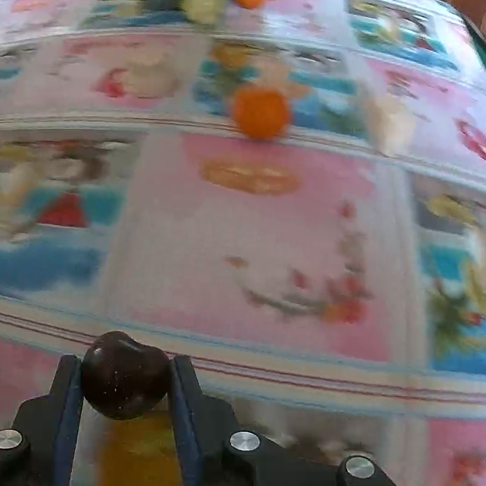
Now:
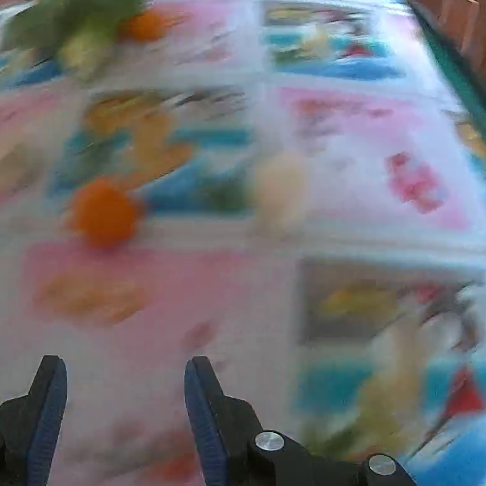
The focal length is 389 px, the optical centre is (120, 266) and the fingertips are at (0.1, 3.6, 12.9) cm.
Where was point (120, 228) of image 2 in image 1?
[279, 121]
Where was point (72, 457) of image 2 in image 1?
[253, 299]
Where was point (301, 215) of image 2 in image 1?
[401, 145]
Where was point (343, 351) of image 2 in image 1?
[448, 237]
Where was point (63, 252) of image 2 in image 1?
[220, 141]
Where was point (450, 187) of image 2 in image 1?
out of view
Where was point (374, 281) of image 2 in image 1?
[459, 196]
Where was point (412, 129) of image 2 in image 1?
[469, 105]
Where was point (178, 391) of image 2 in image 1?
[337, 249]
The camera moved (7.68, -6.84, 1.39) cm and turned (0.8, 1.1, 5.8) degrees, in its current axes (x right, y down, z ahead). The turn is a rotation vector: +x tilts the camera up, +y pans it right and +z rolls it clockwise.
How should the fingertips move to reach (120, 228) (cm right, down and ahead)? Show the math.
Match in image 1: (279, 121)
Lens distortion: too large to triangulate
Depth by eye ≈ 18.3 cm
Right of the camera = (x - centre x) × depth / focal length = (120 - 120) × 18.3 / 389 = 0.0 cm
Down from the camera = (y - centre y) × depth / focal length = (228 - 266) × 18.3 / 389 = -1.8 cm
From the fingertips = (right, down, depth) - fingertips = (0.0, -1.8, 18.3) - (0.1, 3.6, 12.9) = (-0.1, -5.4, 5.4) cm
If I closed now, would that point be between the fingertips? no
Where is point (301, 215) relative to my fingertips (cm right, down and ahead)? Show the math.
Match in image 1: (401, 145)
Lens distortion: too large to triangulate
Depth by eye ≈ 18.7 cm
Right of the camera ≈ 9.5 cm
Down from the camera ≈ -2.7 cm
From the fingertips = (right, down, depth) - fingertips = (9.5, -2.7, 18.7) - (0.1, 3.6, 12.9) = (9.4, -6.3, 5.8) cm
If I closed now, would that point be between the fingertips? no
